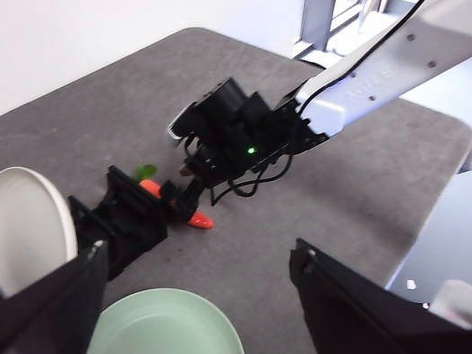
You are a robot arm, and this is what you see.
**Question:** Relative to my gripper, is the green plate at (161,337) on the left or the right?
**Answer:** left

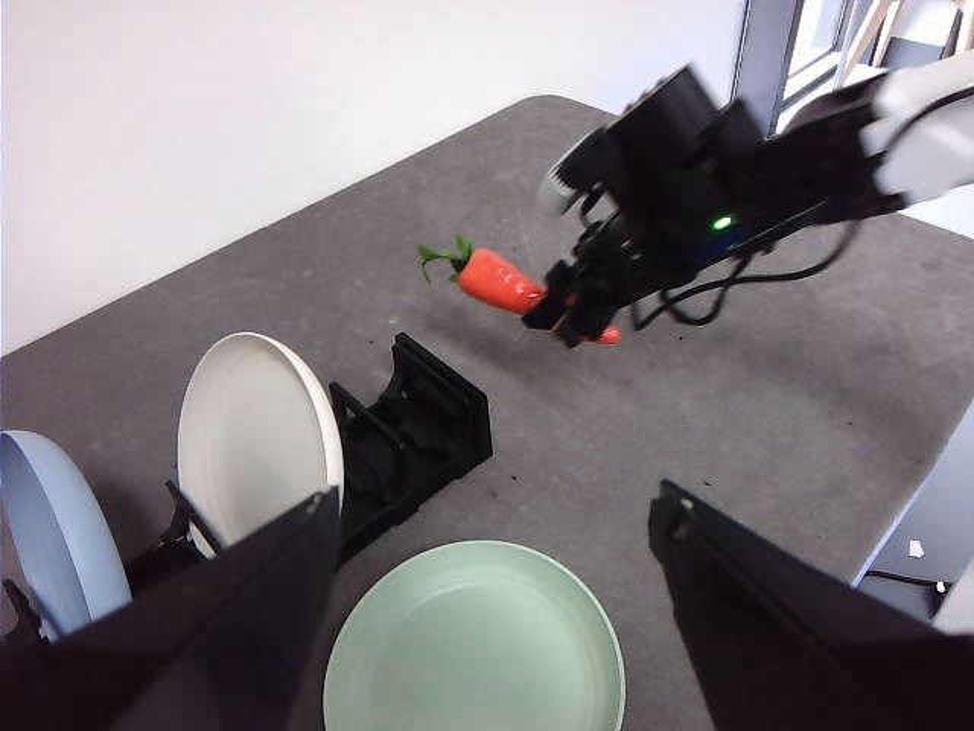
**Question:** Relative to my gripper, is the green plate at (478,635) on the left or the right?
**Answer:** left

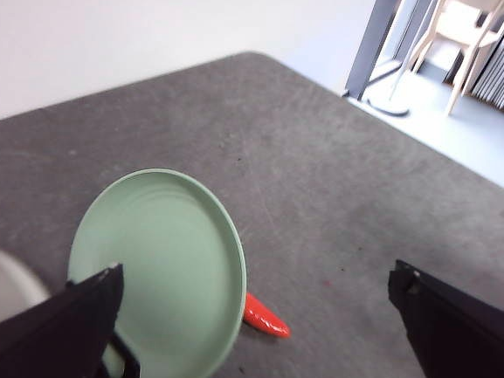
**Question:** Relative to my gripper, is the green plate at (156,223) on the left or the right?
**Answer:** left

